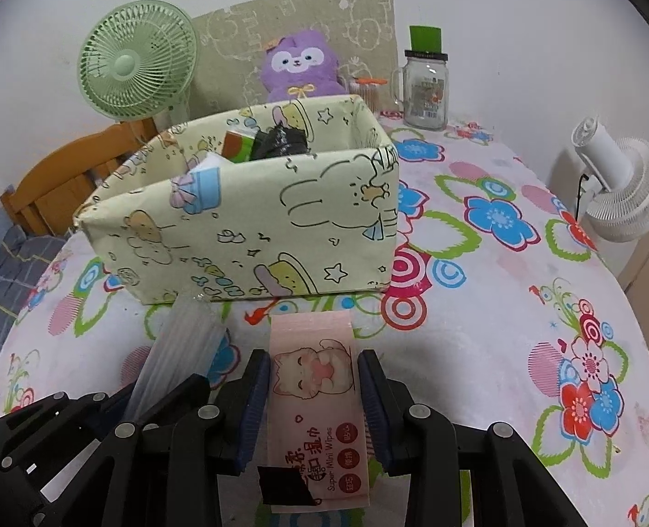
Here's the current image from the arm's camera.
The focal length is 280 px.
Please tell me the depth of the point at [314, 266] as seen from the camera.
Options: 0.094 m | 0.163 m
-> 0.163 m
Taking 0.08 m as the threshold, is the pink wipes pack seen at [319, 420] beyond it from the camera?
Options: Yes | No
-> Yes
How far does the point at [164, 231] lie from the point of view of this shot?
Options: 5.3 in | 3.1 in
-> 5.3 in
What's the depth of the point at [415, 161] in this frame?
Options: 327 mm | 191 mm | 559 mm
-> 327 mm
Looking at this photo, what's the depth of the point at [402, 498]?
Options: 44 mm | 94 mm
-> 94 mm
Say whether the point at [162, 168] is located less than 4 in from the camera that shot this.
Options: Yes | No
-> No
